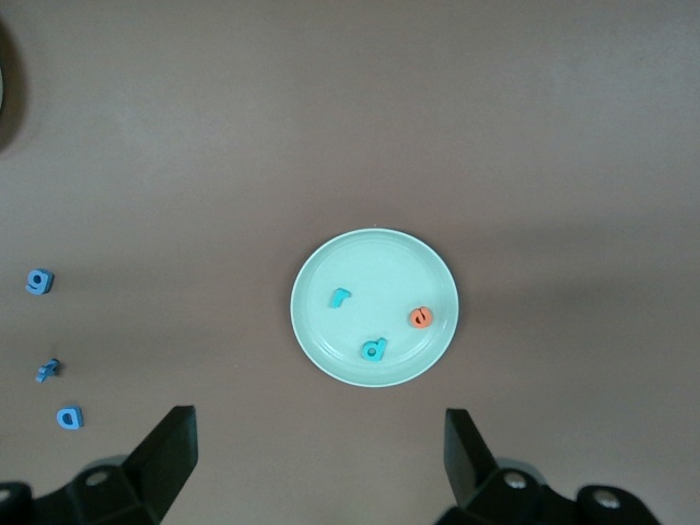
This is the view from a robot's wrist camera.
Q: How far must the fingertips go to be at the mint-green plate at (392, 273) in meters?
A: 0.356 m.
